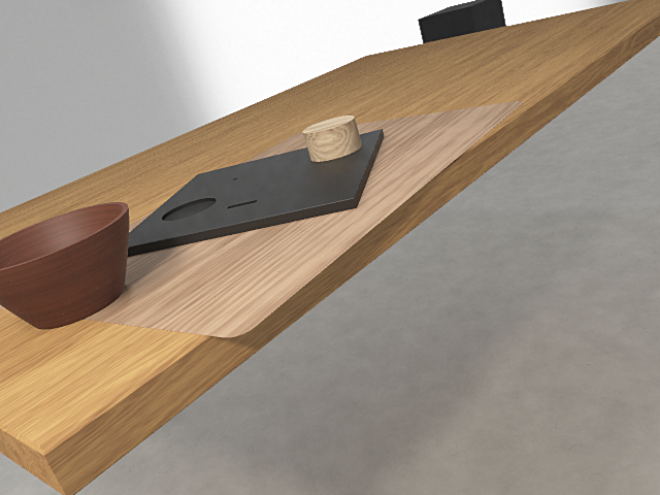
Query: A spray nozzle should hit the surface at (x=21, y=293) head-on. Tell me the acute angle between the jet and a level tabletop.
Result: 24 degrees
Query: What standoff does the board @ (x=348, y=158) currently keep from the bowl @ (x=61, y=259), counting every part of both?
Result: 4 cm
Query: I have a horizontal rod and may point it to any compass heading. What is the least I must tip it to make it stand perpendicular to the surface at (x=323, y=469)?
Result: 90 degrees
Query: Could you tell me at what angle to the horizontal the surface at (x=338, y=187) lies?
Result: 0 degrees
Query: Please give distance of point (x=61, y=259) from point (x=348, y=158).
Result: 29 cm
